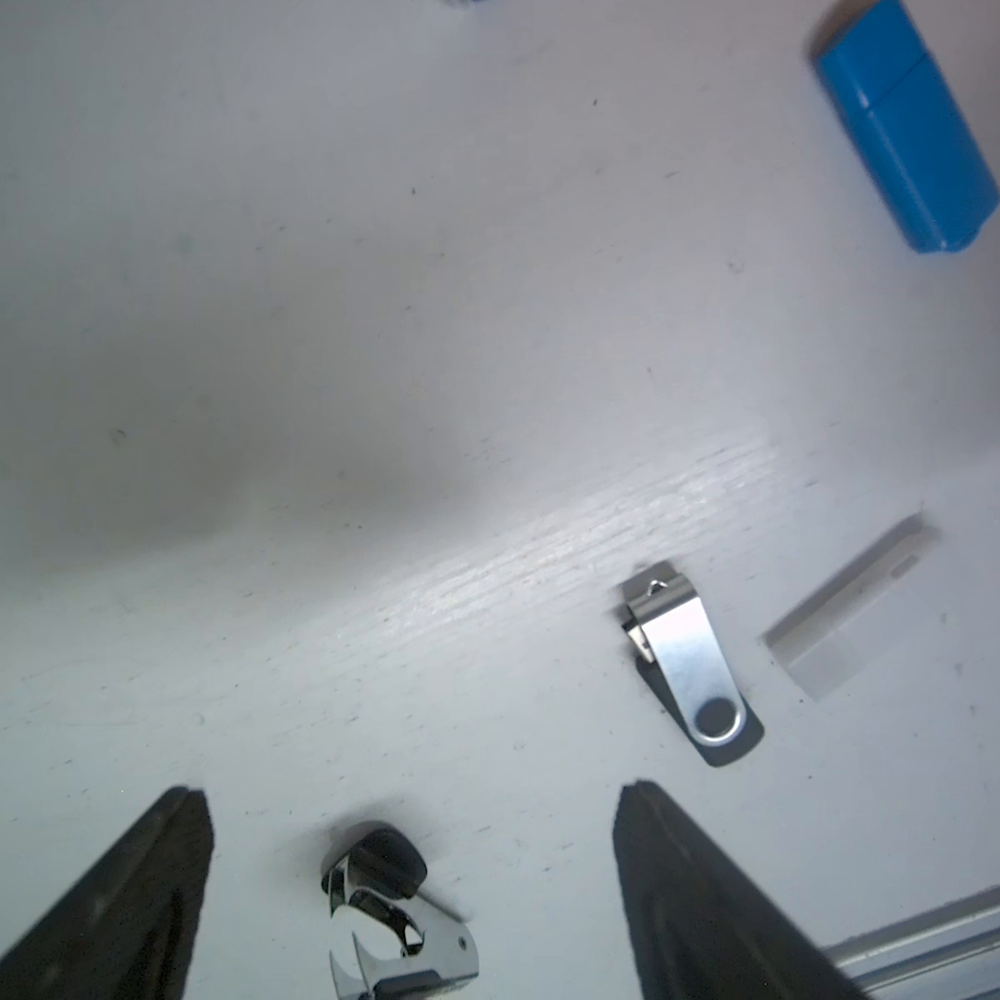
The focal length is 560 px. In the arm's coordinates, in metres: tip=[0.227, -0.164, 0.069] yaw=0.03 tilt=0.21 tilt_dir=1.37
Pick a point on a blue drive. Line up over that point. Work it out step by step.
Blue drive: at (873, 64)
Where the gripper would land: (411, 629)
Error right in the image ≈ 0.096 m
Error up in the image ≈ 0.122 m
Image right, in the arm's axes = (cos(yaw), sin(yaw)) = (cos(0.03), sin(0.03)) = (1.000, 0.030)
Image up, in the arm's axes = (-sin(yaw), cos(yaw)) = (-0.030, 1.000)
Move = error right × image right + error up × image up = 0.096 × (1.000, 0.030) + 0.122 × (-0.030, 1.000) = (0.092, 0.125) m
New position = tip + move = (0.227, -0.164) + (0.092, 0.125) = (0.319, -0.039) m
Distance to move = √(0.092² + 0.125²) = 0.155 m
Lined up already (within 0.02 m)? 0.155 ≥ 0.02, so no
